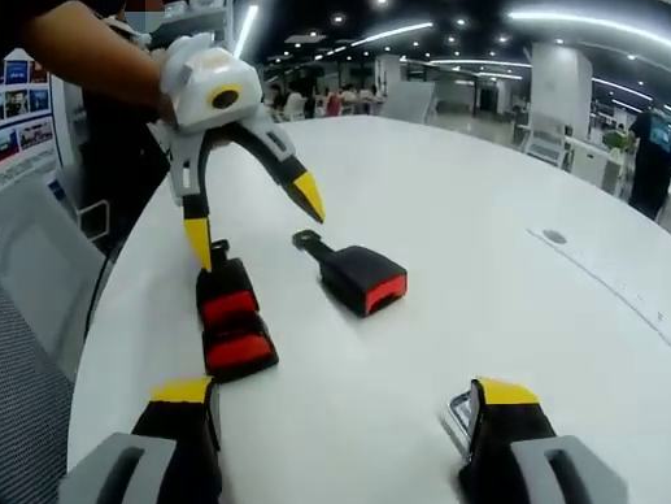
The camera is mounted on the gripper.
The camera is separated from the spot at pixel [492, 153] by 78 cm.
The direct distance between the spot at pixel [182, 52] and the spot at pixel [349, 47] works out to 638 cm.
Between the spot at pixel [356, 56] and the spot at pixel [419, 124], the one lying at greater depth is the spot at pixel [356, 56].
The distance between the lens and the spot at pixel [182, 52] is 17 cm.
